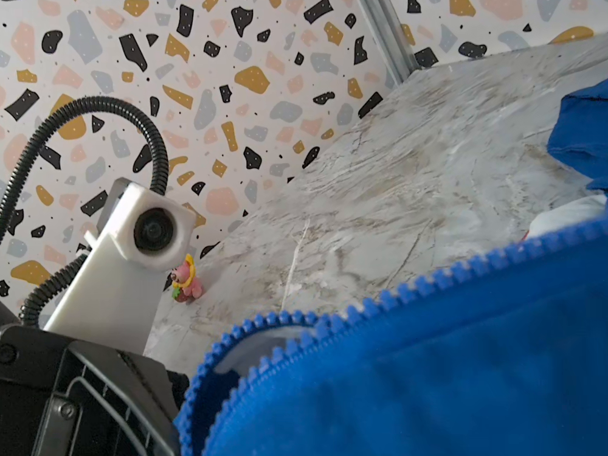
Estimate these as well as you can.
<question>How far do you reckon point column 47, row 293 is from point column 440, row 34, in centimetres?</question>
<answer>73 centimetres</answer>
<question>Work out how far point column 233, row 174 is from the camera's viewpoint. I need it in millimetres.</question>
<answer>It's 741 millimetres away.</answer>
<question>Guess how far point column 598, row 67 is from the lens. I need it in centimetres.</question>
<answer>Depth: 50 centimetres.</answer>
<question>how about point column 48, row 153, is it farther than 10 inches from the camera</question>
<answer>Yes.</answer>
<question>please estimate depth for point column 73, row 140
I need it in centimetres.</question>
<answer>The camera is 61 centimetres from point column 73, row 140.</answer>
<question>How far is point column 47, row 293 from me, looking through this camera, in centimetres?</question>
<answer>It's about 19 centimetres away.</answer>
